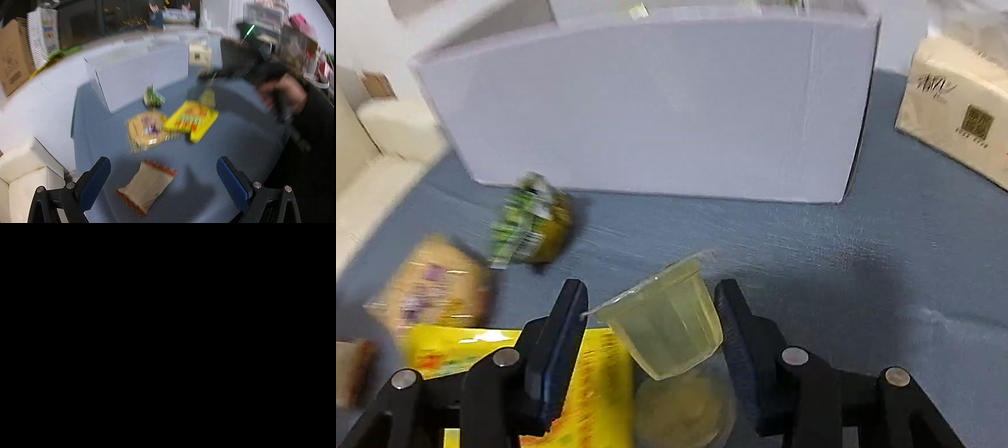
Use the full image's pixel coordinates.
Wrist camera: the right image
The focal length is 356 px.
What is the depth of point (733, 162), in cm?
19.7
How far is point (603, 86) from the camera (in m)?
0.180
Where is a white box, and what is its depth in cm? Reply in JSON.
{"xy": [648, 99], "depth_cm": 18.0}
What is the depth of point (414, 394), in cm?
5.7
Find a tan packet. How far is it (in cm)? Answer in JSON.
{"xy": [437, 290], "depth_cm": 18.4}
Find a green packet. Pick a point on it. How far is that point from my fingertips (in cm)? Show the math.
Where the fingertips would meet: at (649, 296), depth ~ 12.9 cm
Green packet: at (533, 221), depth ~ 19.7 cm
Ahead = object depth - fingertip depth = 19.7 - 12.9 = 6.8 cm
Right of the fingertips ~ -6.6 cm
Down from the fingertips ~ -2.3 cm
Distance = sqrt(ahead**2 + right**2 + down**2) = sqrt(6.8**2 + (-6.6)**2 + (-2.3)**2) = 9.8 cm
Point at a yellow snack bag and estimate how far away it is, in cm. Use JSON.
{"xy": [598, 415], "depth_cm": 13.5}
